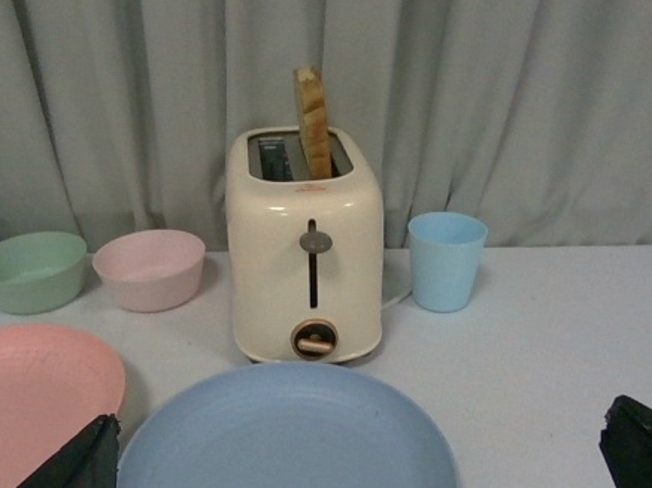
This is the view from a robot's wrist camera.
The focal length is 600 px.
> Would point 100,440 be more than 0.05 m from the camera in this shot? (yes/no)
yes
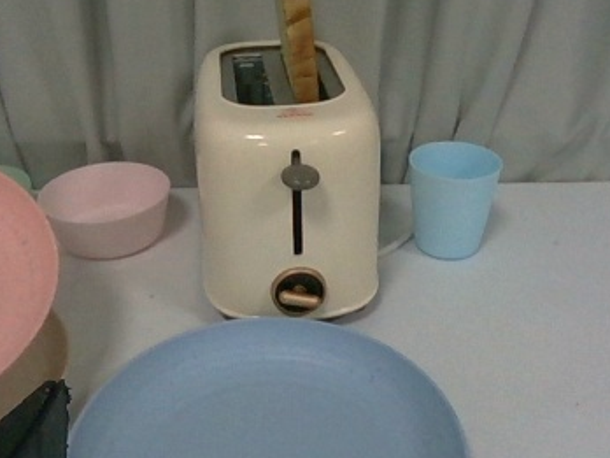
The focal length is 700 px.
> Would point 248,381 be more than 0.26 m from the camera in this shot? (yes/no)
yes
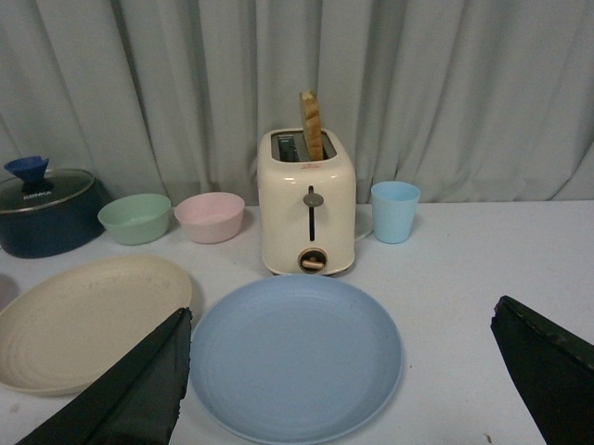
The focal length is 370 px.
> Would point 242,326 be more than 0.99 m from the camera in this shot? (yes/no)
no
